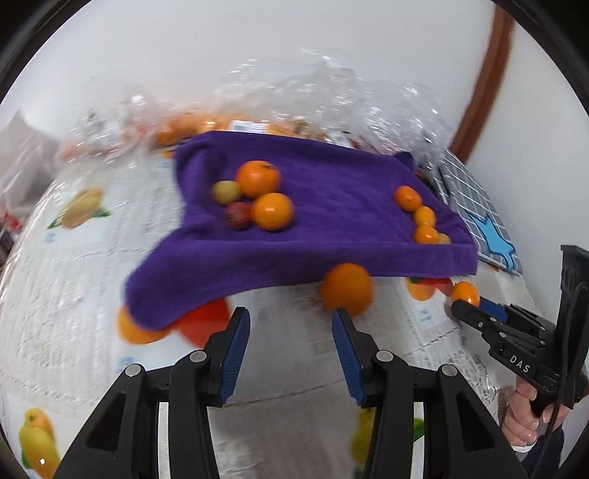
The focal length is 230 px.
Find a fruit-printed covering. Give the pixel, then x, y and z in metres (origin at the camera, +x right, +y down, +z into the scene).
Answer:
(110, 313), at (-0.126, 0.041, 0.117)

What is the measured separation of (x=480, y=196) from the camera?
38.4 cm

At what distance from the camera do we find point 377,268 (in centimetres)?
18.3

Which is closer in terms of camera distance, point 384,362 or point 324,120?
point 384,362

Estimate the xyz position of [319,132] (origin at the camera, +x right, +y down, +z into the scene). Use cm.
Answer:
(4.9, -20.6, 33.8)

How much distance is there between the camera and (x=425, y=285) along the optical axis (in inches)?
8.16

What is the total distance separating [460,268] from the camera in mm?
217

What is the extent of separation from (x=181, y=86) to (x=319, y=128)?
0.894 ft

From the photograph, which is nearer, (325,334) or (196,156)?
(325,334)

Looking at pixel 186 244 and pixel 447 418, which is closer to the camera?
pixel 447 418

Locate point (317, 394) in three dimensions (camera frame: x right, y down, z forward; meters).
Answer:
(0.016, 0.087, 0.122)

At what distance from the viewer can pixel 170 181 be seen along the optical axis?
224 mm

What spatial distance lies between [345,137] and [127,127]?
34.3 centimetres

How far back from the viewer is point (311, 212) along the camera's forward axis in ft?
0.768

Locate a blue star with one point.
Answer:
(494, 238)

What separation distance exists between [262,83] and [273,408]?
436 mm

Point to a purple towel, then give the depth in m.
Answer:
(331, 221), 0.232 m

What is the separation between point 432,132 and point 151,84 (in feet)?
1.753

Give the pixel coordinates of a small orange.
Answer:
(465, 293)

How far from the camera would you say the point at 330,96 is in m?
0.341

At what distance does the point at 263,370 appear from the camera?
0.126 metres

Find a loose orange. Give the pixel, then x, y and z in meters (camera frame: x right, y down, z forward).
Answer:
(347, 289), at (0.038, 0.023, 0.148)
